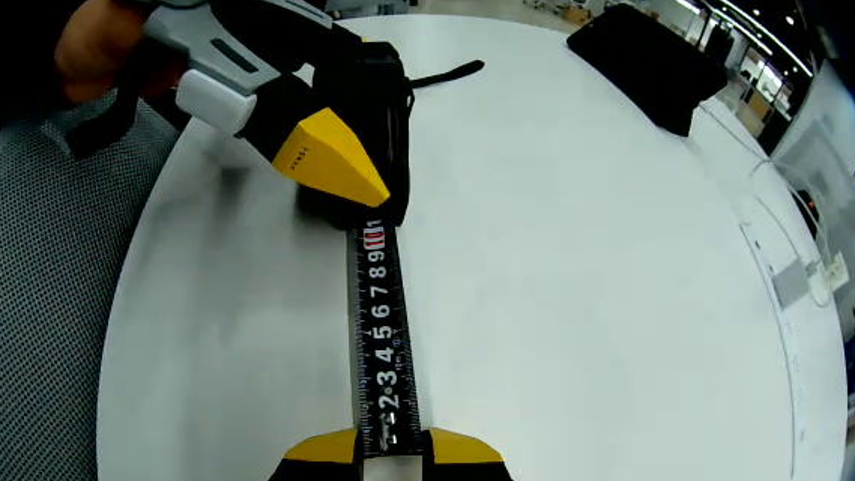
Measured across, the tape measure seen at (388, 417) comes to 2.0 cm.
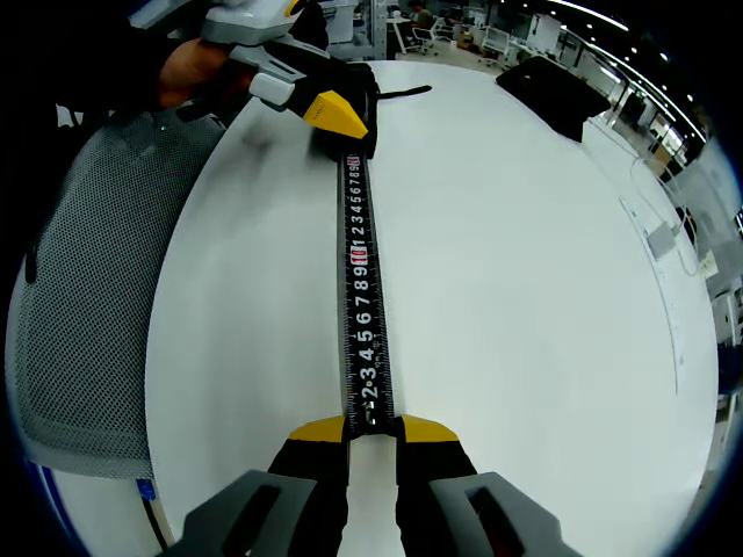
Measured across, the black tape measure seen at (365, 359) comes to 2.3 cm.
